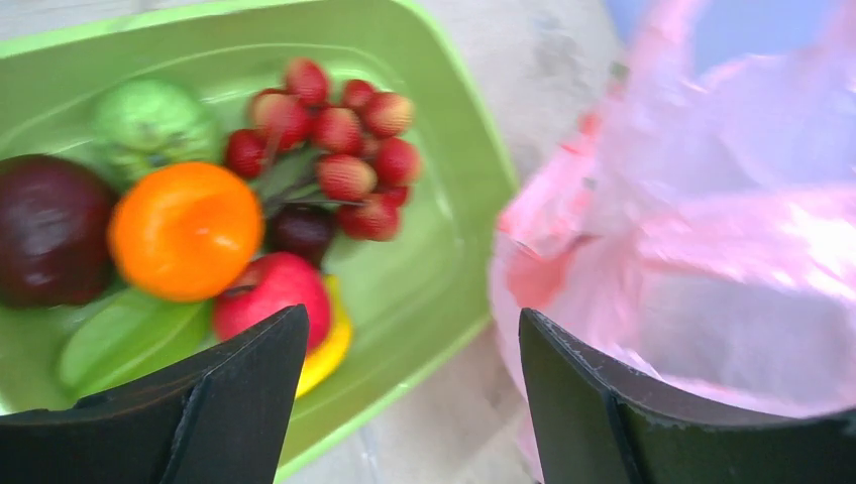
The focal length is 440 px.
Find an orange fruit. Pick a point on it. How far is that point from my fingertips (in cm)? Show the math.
Where the fingertips would meet: pixel (411, 317), depth ≈ 14.8 cm
Orange fruit: pixel (186, 231), depth ≈ 24.2 cm
Forward = object depth - fingertip depth = 24.2 - 14.8 = 9.4 cm
Right of the fingertips ≈ -13.2 cm
Down from the fingertips ≈ -3.2 cm
Distance = √(forward² + right² + down²) = √(9.4² + (-13.2)² + (-3.2)²) = 16.5 cm
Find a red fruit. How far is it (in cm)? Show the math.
Position in the image: (343, 171)
Opposite edges: (317, 177), (376, 177)
Span in pixels = 376 - 317 = 59 px
Physical span ≈ 4.2 cm
Distance from the camera = focal length × physical span / span in pixels = 440 × 4.2 / 59 = 31.3 cm
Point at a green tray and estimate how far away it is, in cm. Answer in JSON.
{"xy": [215, 44], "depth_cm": 29.6}
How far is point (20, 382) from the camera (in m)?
0.219
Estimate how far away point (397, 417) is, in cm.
38.2
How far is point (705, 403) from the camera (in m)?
0.074
